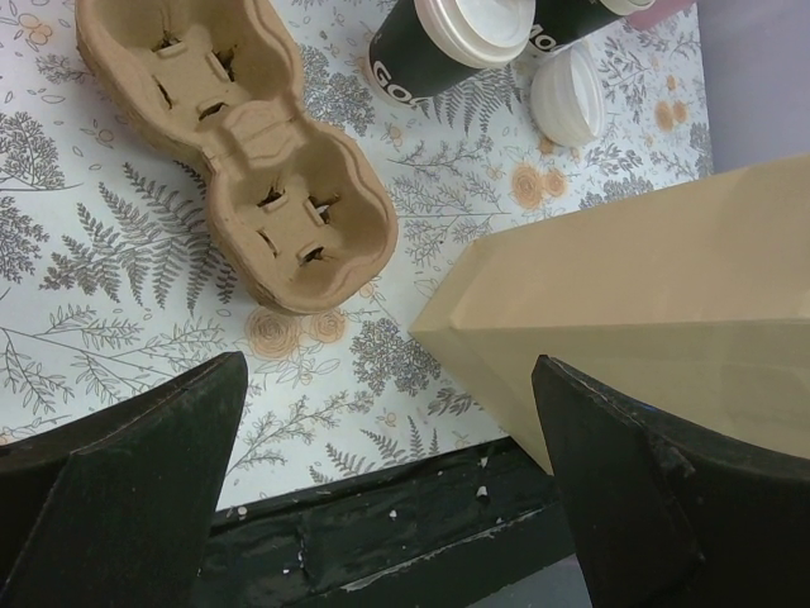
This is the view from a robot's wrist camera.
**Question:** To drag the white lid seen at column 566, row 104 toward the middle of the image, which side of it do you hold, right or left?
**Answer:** left

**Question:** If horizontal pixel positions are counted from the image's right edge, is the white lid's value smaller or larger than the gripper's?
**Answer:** smaller

